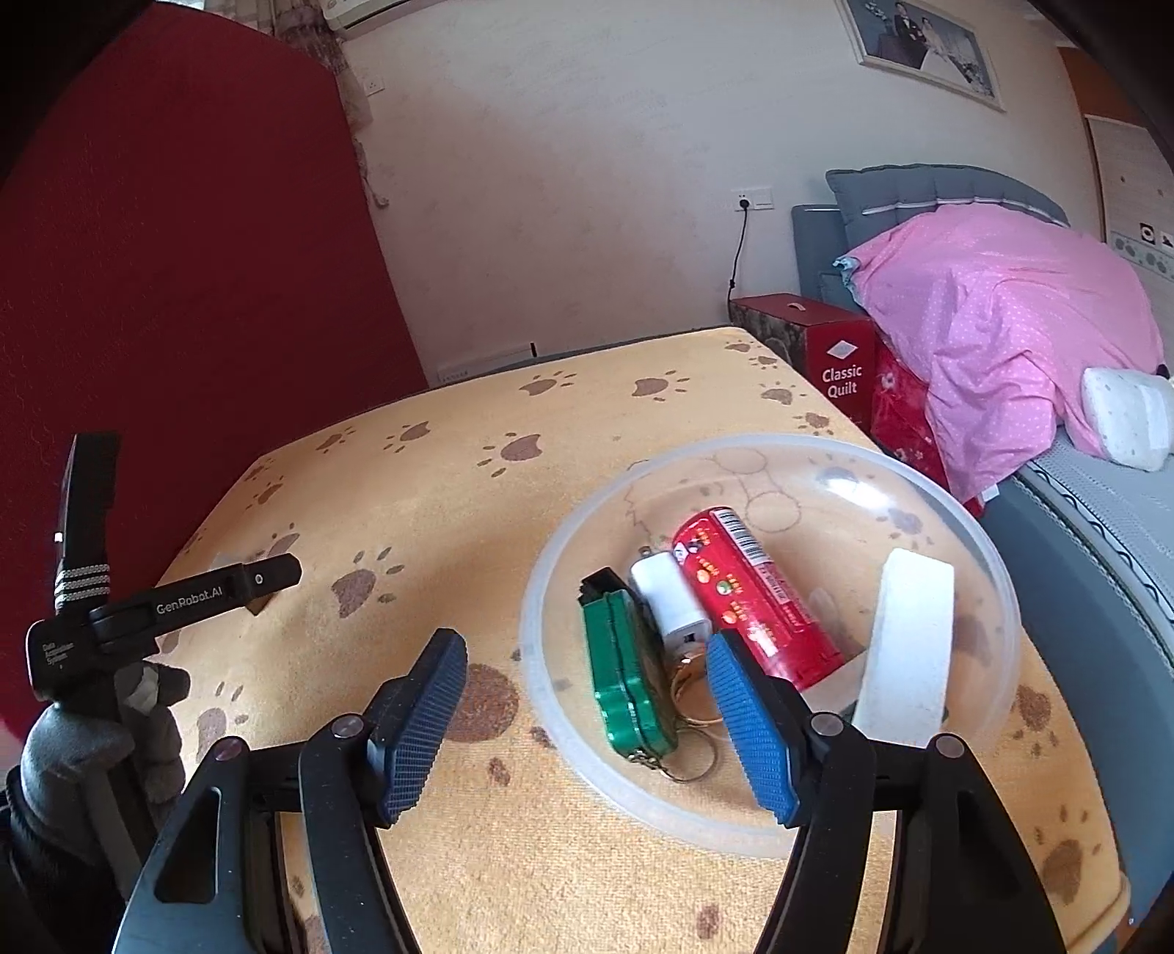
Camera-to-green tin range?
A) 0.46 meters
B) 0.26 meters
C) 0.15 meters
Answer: C)
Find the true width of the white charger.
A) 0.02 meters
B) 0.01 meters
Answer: A)
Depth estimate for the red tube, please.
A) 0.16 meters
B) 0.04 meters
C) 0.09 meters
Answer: A)
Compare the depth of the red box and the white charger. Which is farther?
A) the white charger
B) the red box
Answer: B)
